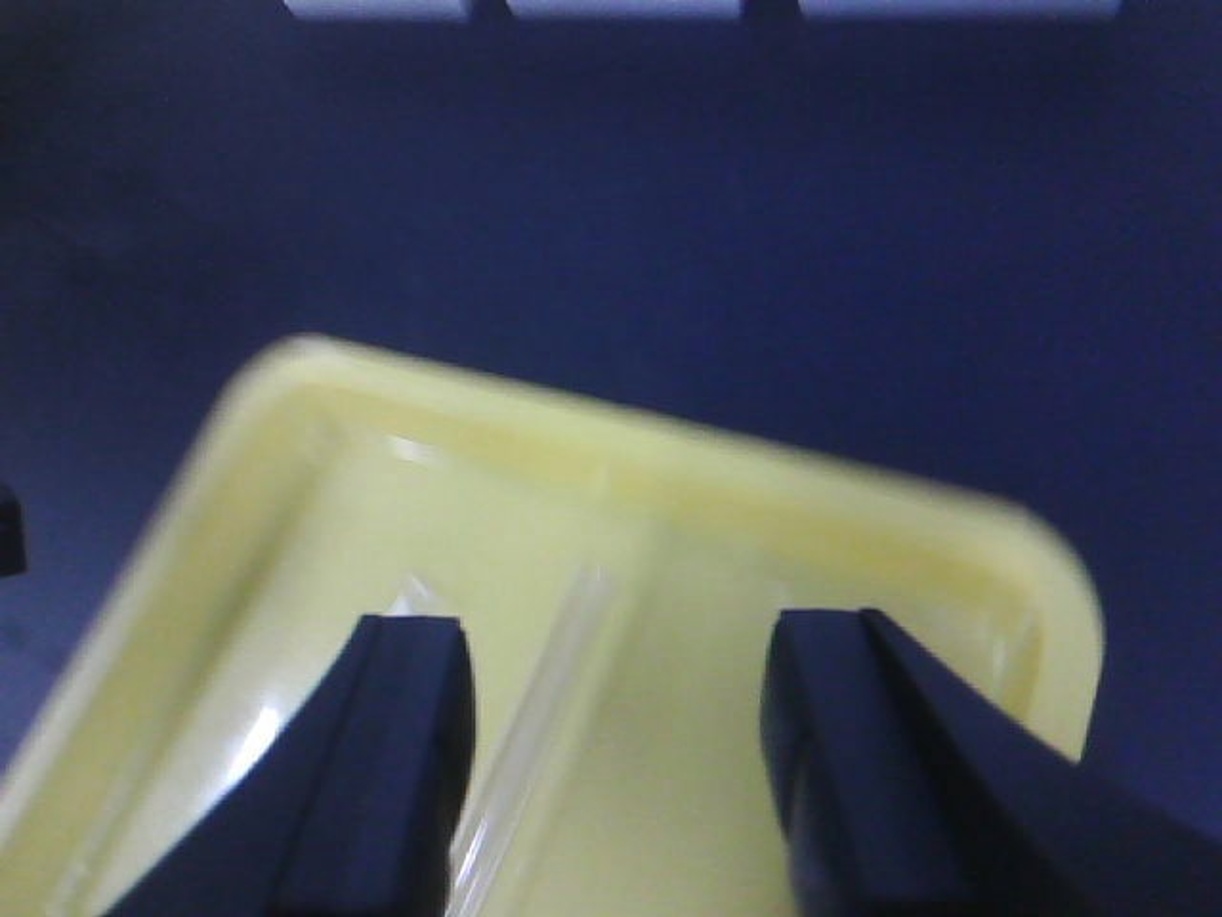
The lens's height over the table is 298 mm.
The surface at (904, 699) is 201 mm above the table.
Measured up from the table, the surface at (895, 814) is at 211 mm.
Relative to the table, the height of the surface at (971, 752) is 211 mm.
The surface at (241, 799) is 231 mm above the table.
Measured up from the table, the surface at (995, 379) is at 0 mm.
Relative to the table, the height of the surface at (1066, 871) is 225 mm.
